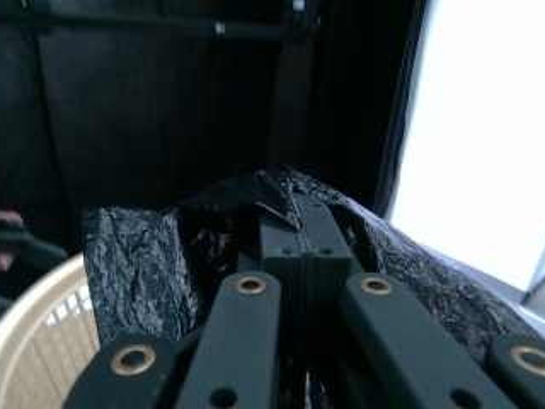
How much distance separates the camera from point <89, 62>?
Approximately 43 in.
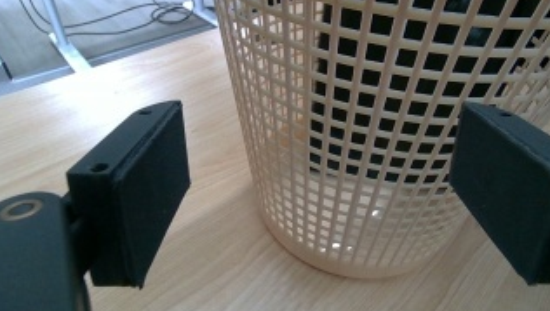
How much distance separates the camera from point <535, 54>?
Approximately 5 in.
